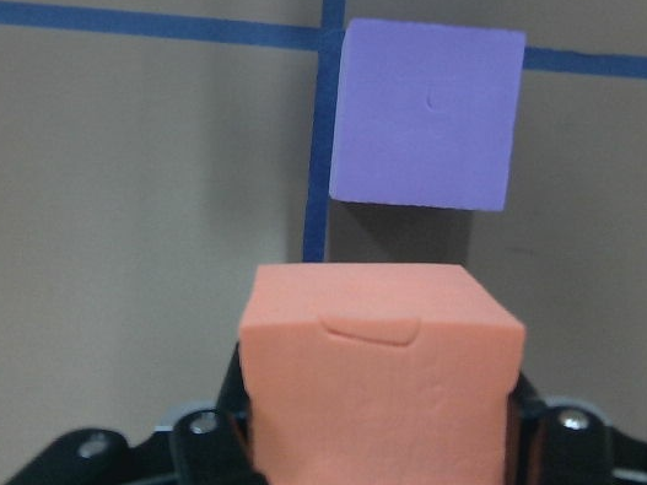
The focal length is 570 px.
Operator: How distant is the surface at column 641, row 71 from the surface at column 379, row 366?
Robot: around 207 millimeters
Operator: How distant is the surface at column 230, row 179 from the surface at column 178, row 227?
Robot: around 32 millimeters
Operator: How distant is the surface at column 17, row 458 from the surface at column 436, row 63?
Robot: around 258 millimeters
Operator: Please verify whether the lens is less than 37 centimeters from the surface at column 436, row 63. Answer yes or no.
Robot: yes
